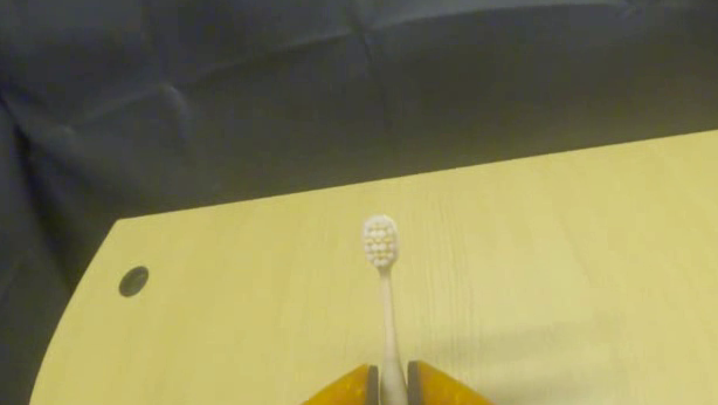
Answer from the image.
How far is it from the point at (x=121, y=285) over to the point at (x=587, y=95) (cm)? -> It comes to 64.7 cm.
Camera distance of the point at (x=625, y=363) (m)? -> The depth is 0.203 m.
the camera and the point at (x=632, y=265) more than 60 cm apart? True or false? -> False.
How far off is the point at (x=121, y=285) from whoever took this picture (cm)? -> Depth: 41.4 cm.
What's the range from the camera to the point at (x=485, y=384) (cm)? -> 23.2 cm.
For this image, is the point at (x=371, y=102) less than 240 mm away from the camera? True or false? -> False.
